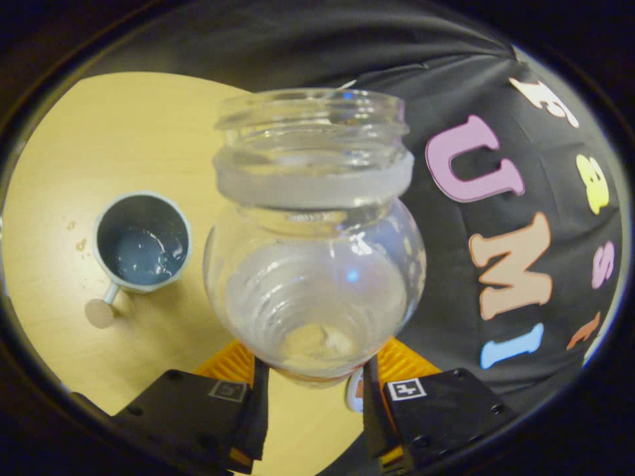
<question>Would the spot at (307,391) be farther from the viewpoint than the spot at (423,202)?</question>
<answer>no</answer>
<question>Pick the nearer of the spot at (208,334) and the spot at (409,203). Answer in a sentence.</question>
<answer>I'd say the spot at (208,334).</answer>
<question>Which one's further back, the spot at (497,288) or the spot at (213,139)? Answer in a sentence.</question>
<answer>I'd go with the spot at (497,288).</answer>
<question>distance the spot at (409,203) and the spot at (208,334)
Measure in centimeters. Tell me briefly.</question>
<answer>Somewhere around 66.7 cm.</answer>
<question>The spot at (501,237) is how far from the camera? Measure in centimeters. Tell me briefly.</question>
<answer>Estimated at 48.7 cm.</answer>
